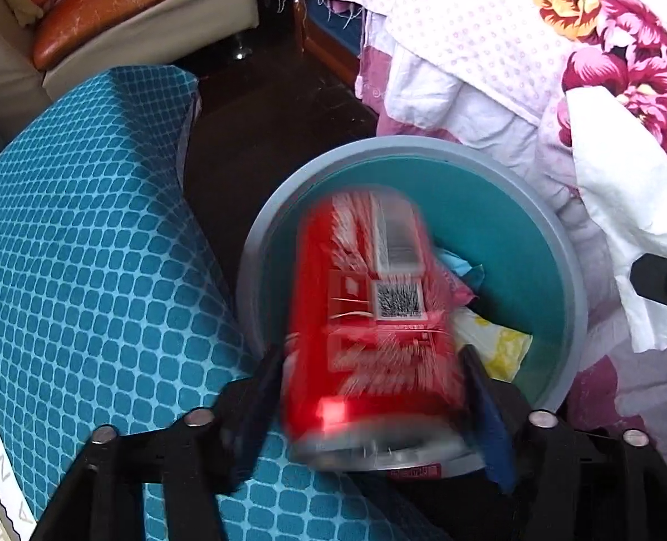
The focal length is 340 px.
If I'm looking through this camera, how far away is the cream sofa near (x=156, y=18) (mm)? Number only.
615
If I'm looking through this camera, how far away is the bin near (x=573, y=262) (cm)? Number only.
20.5
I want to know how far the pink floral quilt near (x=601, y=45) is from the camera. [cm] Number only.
15.6
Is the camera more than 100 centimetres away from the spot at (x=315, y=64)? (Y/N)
N
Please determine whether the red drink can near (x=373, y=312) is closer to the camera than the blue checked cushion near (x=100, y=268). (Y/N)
Y
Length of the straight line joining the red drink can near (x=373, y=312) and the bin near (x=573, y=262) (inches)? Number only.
7.8
